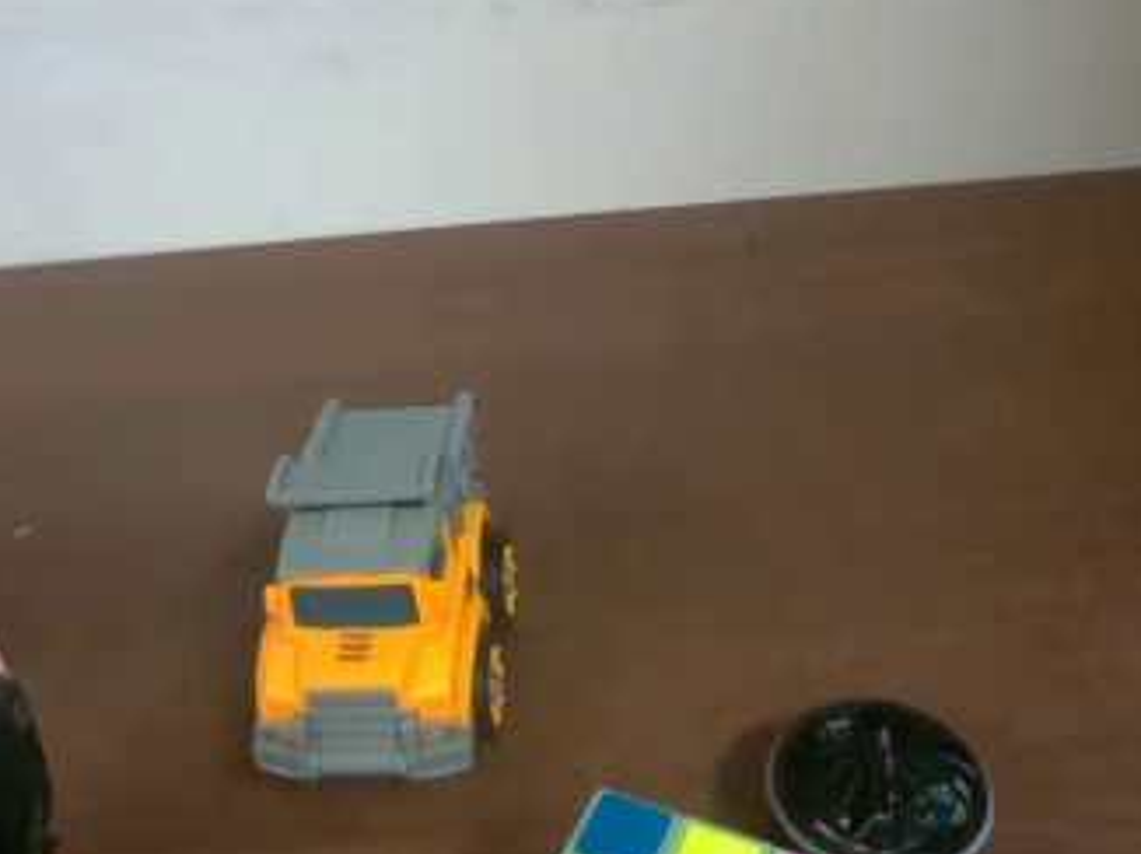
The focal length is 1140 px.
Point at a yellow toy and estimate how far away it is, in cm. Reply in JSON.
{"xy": [379, 680], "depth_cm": 27.9}
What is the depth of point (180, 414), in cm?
47.2
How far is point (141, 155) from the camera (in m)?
0.598
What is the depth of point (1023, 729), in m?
0.305
